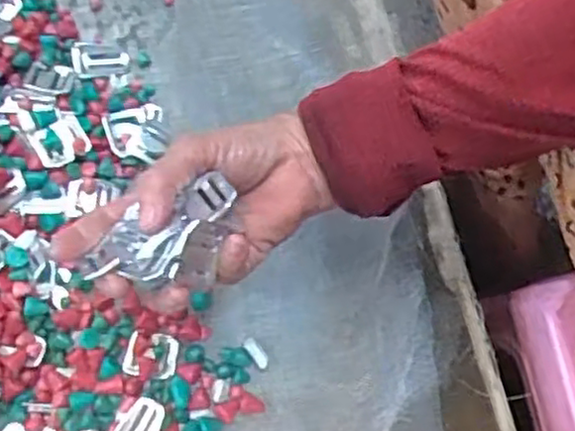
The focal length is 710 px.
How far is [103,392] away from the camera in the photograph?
1.499ft

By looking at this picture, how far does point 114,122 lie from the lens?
0.504 meters

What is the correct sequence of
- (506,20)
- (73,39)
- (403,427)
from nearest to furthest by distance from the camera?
(506,20) < (403,427) < (73,39)

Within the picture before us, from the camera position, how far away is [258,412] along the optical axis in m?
0.466

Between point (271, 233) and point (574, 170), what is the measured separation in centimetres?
19.0

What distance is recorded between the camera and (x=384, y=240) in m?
0.497

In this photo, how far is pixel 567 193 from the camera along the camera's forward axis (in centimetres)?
44.7

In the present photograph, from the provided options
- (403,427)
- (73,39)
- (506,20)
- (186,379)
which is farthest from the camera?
(73,39)

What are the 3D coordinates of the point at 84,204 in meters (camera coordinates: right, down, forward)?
(-0.144, -0.008, 0.494)

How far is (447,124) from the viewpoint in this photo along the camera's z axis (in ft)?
1.195

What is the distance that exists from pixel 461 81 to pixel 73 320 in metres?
0.285

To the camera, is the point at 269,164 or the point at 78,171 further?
the point at 78,171

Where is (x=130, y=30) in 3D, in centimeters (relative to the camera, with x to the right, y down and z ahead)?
(-12.2, -14.3, 54.5)

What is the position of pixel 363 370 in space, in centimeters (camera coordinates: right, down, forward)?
(5.0, 10.3, 47.1)

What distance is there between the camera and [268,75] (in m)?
0.535

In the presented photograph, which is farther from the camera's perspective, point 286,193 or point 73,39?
point 73,39

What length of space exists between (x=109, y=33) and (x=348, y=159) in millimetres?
261

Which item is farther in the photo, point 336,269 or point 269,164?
point 336,269

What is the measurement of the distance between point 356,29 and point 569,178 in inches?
8.08

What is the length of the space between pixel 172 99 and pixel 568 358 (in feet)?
1.109

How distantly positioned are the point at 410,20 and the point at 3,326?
50.7 cm

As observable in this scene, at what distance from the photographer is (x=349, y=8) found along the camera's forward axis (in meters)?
0.565

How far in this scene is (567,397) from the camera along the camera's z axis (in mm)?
503
